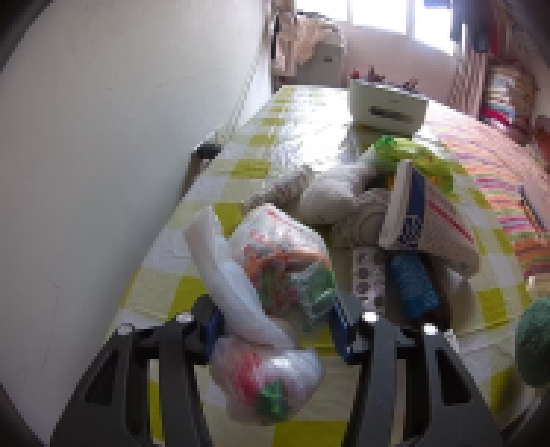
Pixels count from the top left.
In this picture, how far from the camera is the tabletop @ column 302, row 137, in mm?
~408 millimetres.
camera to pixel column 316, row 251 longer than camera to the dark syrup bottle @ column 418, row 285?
No.
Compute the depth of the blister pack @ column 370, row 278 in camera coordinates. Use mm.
~172 millimetres.
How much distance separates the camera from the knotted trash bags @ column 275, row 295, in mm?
~93 millimetres.
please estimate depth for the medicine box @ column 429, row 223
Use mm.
~143 millimetres.
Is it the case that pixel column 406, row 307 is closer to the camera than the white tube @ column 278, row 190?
Yes.
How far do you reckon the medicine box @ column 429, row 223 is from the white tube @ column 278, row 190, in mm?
~164 millimetres.
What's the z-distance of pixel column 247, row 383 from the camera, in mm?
~63 millimetres.
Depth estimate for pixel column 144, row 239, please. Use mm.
~457 millimetres.
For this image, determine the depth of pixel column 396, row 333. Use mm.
~67 millimetres.
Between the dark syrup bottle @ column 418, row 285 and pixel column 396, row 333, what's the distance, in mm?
~101 millimetres.
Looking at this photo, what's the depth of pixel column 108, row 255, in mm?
~342 millimetres.
